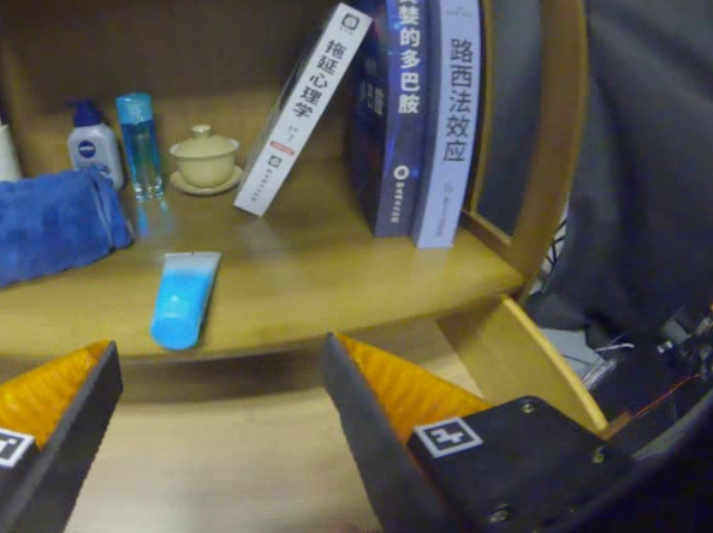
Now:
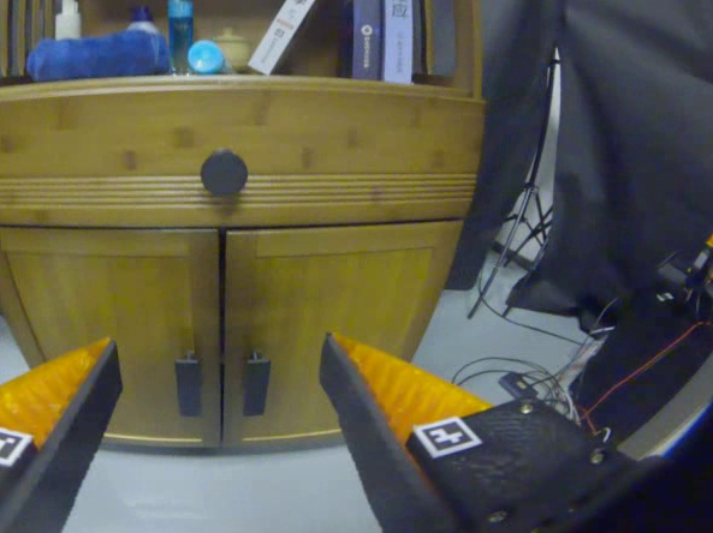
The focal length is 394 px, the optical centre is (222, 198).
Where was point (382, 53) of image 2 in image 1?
[421, 206]
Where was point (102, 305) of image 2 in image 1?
hidden
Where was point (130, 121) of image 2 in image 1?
hidden
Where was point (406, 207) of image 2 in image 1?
hidden
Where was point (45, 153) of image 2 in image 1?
hidden
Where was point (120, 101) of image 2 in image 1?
hidden
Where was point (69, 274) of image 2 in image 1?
hidden
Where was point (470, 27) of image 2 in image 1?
[554, 206]
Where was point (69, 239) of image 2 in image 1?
hidden
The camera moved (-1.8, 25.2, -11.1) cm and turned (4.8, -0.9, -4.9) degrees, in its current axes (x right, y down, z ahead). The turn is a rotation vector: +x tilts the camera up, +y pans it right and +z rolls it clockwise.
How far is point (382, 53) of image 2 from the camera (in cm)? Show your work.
In image 1: (421, 206)
Lens distortion: too large to triangulate
Depth by eye ≈ 41.7 cm
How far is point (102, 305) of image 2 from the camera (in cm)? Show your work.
In image 1: hidden, so can't triangulate
Depth by eye ≈ 41.0 cm
